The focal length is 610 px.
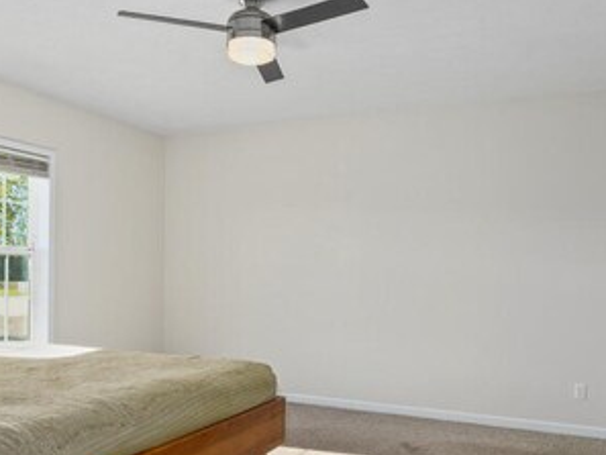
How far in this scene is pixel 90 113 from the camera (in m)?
5.28

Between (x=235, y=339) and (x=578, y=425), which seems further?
(x=235, y=339)

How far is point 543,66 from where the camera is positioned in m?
4.16

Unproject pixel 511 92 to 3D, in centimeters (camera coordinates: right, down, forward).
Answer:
(153, -97, 471)

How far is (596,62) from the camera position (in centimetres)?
408

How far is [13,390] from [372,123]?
395 centimetres

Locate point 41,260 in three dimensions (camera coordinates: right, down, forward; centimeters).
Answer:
(-208, 27, 479)

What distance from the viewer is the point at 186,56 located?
4.00 metres

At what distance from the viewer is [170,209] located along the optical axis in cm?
610

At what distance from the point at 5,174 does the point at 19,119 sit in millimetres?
428

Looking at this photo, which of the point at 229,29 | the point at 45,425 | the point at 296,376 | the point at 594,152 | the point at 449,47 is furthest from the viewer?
the point at 296,376

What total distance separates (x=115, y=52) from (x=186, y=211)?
7.57 feet

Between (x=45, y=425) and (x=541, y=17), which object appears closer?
(x=45, y=425)

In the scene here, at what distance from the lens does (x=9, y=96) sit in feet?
14.9

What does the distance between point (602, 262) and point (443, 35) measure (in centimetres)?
209

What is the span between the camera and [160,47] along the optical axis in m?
3.86

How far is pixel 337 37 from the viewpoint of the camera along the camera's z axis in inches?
147

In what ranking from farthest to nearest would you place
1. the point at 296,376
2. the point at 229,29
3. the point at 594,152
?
1. the point at 296,376
2. the point at 594,152
3. the point at 229,29

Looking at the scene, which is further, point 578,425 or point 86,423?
point 578,425

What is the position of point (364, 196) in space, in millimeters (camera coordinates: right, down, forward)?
(516, -240, 5314)

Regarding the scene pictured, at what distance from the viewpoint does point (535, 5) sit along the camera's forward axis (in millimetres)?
3295

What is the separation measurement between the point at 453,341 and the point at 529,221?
43.0 inches

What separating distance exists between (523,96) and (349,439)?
2865 mm
